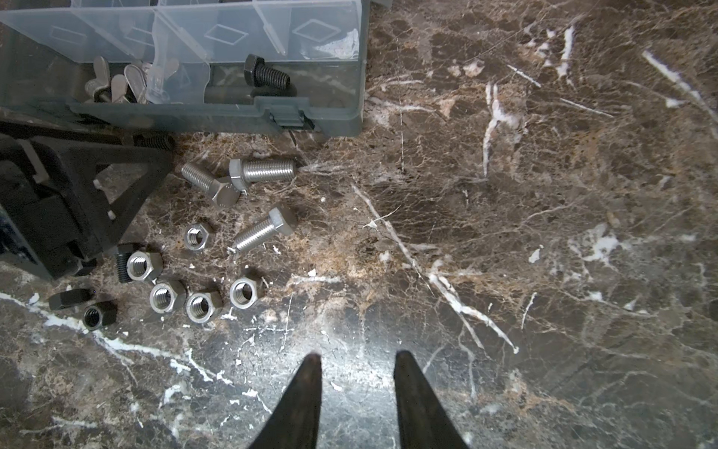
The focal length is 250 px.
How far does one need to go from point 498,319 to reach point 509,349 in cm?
2.1

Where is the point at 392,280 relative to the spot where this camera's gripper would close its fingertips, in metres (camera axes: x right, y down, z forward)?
(0.028, -0.007, 0.108)

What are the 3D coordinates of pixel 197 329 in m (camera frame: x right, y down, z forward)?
(-0.140, 0.086, 0.220)

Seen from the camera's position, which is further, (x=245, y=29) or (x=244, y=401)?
(x=244, y=401)

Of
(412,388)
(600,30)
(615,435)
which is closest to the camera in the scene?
(412,388)

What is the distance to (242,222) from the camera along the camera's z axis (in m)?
0.222

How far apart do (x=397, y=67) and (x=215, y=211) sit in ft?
0.648

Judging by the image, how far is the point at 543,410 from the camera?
18.4 cm

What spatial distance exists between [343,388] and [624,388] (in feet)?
0.665

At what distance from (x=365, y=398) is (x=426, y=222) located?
0.455 feet

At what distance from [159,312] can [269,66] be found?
0.721 ft

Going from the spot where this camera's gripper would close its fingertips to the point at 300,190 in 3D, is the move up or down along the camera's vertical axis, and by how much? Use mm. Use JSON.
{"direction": "up", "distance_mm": 77}

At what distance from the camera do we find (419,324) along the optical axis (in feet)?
0.652

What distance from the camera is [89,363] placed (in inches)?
9.08

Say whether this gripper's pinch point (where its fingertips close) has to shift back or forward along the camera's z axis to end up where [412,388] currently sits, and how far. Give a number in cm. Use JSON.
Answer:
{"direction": "back", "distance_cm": 2.1}

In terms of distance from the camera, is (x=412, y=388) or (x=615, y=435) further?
(x=615, y=435)

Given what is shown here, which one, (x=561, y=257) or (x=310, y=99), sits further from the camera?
(x=310, y=99)

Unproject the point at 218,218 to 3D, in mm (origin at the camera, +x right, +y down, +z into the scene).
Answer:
(-123, -4, 225)

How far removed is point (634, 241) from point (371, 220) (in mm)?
193

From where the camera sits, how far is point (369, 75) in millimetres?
218

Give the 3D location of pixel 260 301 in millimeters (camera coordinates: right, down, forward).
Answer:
(-83, 62, 215)

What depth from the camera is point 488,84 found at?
20.5cm

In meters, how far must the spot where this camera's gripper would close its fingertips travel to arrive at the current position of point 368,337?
0.113

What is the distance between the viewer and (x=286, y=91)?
225 mm

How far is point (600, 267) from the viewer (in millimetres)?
186

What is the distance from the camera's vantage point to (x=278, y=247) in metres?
0.217

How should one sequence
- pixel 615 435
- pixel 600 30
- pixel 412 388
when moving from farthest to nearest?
pixel 600 30 > pixel 615 435 > pixel 412 388
